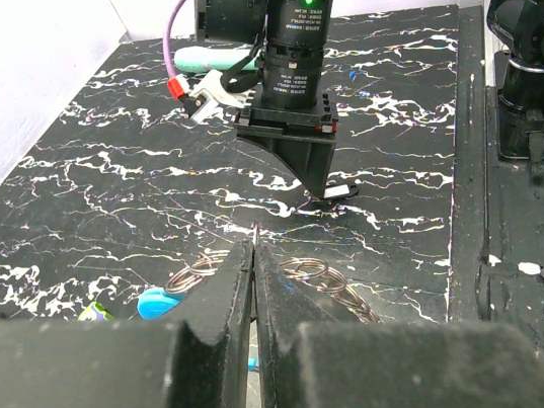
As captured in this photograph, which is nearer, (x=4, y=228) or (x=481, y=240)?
(x=481, y=240)

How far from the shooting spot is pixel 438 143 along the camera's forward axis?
0.477 meters

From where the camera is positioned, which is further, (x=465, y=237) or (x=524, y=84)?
(x=524, y=84)

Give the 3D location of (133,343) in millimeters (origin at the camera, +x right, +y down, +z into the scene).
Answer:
(-12, 12, 35)

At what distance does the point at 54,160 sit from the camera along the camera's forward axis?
667 millimetres

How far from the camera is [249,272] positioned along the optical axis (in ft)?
0.403

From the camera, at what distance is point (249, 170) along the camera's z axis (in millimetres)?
529

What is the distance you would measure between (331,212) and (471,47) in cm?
35.4

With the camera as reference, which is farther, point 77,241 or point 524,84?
point 77,241

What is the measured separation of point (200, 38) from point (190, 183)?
0.774 feet

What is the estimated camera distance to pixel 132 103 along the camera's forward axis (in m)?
0.717

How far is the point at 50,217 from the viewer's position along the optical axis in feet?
1.883

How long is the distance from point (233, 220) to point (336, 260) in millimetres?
139

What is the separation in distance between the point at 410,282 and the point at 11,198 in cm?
61.5

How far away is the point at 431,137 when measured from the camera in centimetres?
48.6

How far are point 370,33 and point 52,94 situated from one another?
0.604 metres

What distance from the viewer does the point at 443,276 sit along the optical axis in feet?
1.231

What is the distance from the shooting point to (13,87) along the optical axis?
683mm

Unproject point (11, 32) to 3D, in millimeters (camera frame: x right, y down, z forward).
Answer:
(-457, -301, 673)

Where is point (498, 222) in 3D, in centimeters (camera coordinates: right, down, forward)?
(22.6, 1.8, 40.0)

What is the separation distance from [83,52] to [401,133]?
686 mm

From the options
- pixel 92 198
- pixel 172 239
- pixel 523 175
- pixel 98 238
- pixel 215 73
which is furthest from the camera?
pixel 92 198

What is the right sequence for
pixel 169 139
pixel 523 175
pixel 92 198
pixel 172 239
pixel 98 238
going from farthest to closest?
pixel 169 139 → pixel 92 198 → pixel 98 238 → pixel 172 239 → pixel 523 175
